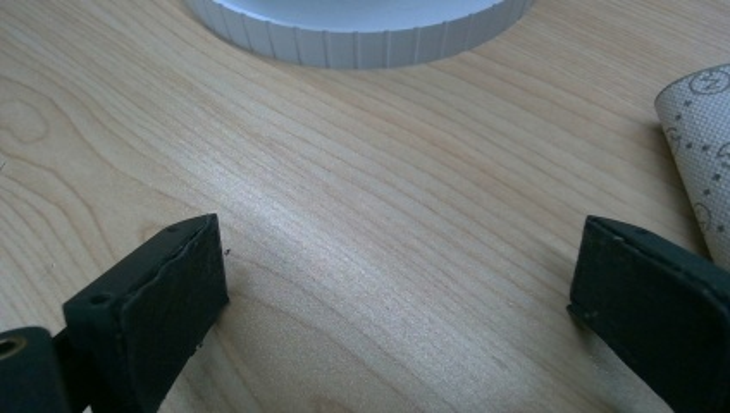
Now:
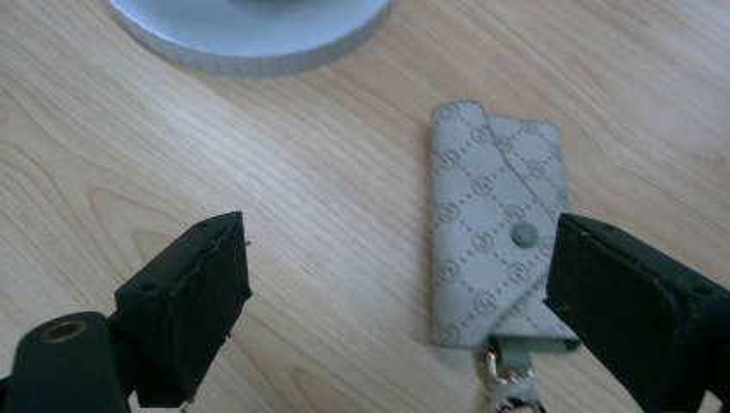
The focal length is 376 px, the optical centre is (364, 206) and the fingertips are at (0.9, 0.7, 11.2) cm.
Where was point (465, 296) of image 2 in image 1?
out of view
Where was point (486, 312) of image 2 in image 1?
out of view
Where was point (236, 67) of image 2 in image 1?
[352, 52]
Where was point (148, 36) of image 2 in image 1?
[234, 20]
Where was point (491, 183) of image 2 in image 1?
out of view
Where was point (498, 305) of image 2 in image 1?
out of view
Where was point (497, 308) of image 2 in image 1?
out of view
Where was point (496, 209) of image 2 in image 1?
out of view
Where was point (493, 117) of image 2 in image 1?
out of view
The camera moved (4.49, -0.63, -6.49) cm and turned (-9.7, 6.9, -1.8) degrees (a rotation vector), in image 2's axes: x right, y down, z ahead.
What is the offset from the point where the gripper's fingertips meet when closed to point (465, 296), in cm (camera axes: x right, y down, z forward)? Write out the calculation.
Same point in image 1: out of view, so can't triangulate
Depth ~ 14.2 cm
Right of the camera = (x - centre x) * depth / focal length = (465 - 364) * 14.2 / 376 = 3.8 cm
Down from the camera = (y - centre y) * depth / focal length = (296 - 206) * 14.2 / 376 = 3.4 cm
From the fingertips = (right, down, depth) - fingertips = (3.8, 3.4, 14.2) - (0.9, 0.7, 11.2) = (2.9, 2.7, 3.0) cm
Is that point where the fingertips would close? no
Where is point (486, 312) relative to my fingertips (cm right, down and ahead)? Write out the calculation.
Same point in image 1: out of view, so can't triangulate
Depth ~ 13.9 cm
Right of the camera = (x - centre x) * depth / focal length = (486 - 364) * 13.9 / 376 = 4.5 cm
Down from the camera = (y - centre y) * depth / focal length = (312 - 206) * 13.9 / 376 = 3.9 cm
From the fingertips = (right, down, depth) - fingertips = (4.5, 3.9, 13.9) - (0.9, 0.7, 11.2) = (3.6, 3.2, 2.7) cm
Is that point where the fingertips would close? no
